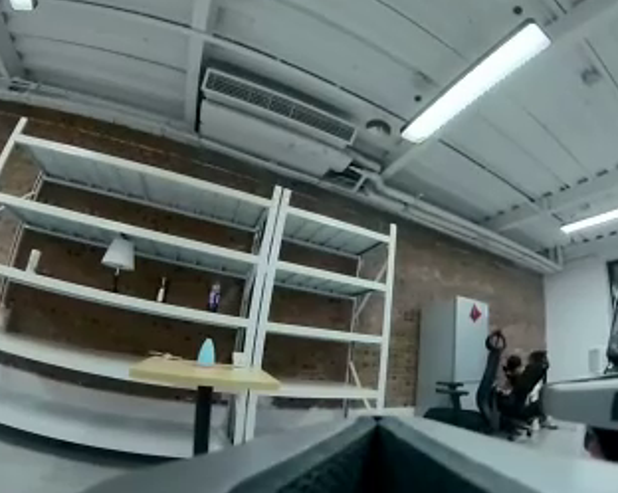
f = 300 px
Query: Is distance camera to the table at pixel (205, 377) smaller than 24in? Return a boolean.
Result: False
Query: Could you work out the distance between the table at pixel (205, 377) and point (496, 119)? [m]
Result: 2.811m.
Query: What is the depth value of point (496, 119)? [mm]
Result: 2188mm.
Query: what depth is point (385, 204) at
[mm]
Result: 3134mm.
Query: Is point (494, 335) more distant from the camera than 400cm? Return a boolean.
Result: False
